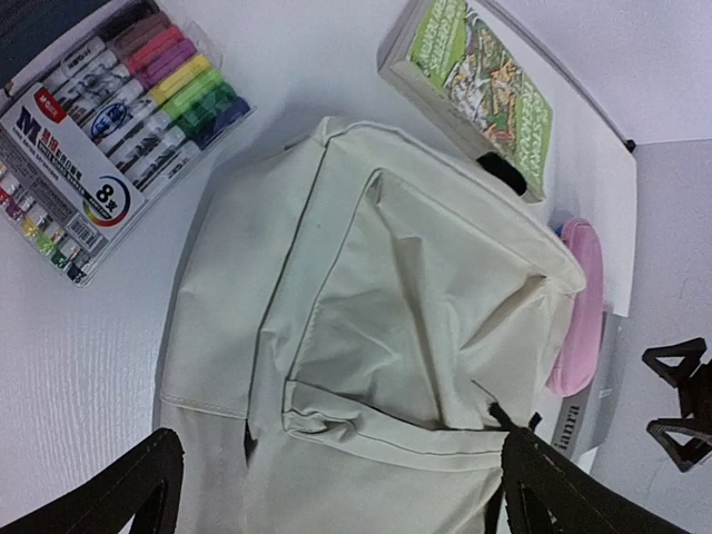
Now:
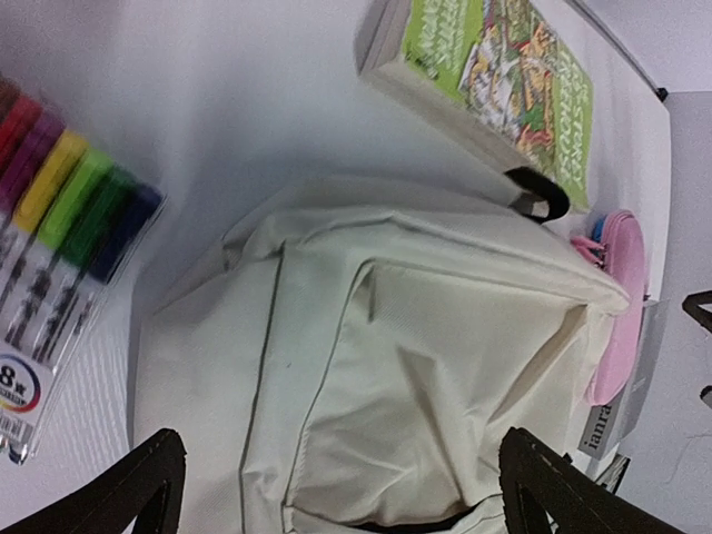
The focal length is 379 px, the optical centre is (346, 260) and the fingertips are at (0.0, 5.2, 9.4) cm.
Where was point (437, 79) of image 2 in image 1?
[429, 77]
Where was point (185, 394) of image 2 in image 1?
[239, 231]
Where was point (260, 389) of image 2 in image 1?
[294, 244]
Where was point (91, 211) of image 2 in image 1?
[205, 102]
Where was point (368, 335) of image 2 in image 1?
[373, 229]
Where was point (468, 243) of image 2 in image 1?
[446, 164]
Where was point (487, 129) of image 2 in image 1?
[462, 117]
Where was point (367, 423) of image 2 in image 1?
[366, 305]
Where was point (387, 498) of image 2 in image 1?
[378, 380]
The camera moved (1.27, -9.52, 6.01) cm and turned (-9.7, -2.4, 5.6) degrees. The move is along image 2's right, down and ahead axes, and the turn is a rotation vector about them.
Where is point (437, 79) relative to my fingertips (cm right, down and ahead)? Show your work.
Same point in image 1: (429, 77)
Lens distortion: too large to triangulate
Depth ≈ 16.5 cm
Right of the camera ≈ 4.4 cm
Down from the camera ≈ -8.7 cm
From the fingertips = (right, down, depth) − fingertips = (4.4, -8.7, 16.5) − (0.0, 5.2, 9.4) = (4.4, -13.9, 7.1) cm
If I closed now, would that point be between the fingertips? no
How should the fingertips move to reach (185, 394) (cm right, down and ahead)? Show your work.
Same point in image 1: (239, 231)
Lens distortion: significant, but it mostly cancels in the depth
Corrected for the turn = (239, 231) rotated by (9.7, 2.4, -5.6) degrees = (248, 176)
Parallax in y = 176 − 394 = -218 px
Pixels from centre = 176 − 260 = -84 px
Depth = (focal length × move down − pixels from centre × move ahead) / parallax = (379 × (-9.52) − (-84) × 6.01) / (-218) = (-3608.08 − (-504.84)) / (-218) = -3103.24 / (-218) = 14.2 cm
Right of the camera ≈ -6.7 cm
Down from the camera ≈ 5.6 cm
From the fingertips = (right, down, depth) − fingertips = (-6.7, 5.6, 14.2) − (0.0, 5.2, 9.4) = (-6.7, 0.4, 4.8) cm
If I closed now, would that point be between the fingertips? no
